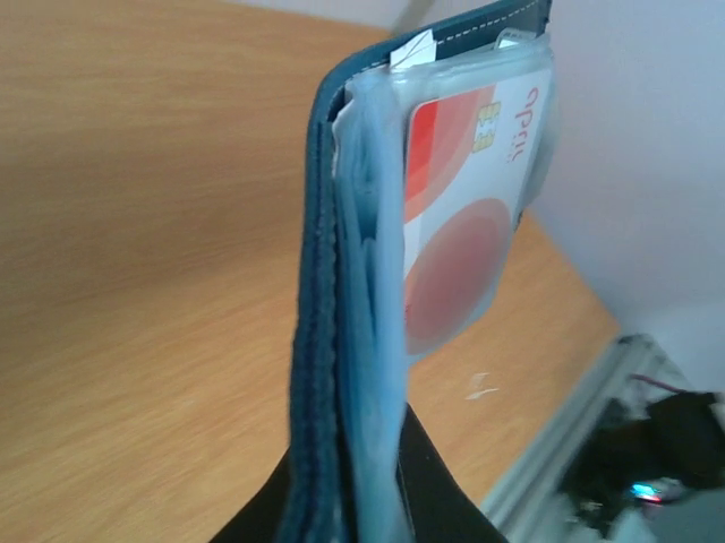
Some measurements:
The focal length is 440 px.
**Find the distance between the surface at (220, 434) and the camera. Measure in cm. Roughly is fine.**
I'd say 32 centimetres.

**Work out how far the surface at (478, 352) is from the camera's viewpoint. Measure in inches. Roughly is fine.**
It's about 20 inches away.

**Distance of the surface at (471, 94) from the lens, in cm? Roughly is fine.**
10 centimetres from the camera.

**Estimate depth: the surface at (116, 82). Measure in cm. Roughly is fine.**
Roughly 44 centimetres from the viewpoint.

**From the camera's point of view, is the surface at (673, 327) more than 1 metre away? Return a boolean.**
False

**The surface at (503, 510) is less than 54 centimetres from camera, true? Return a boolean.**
True

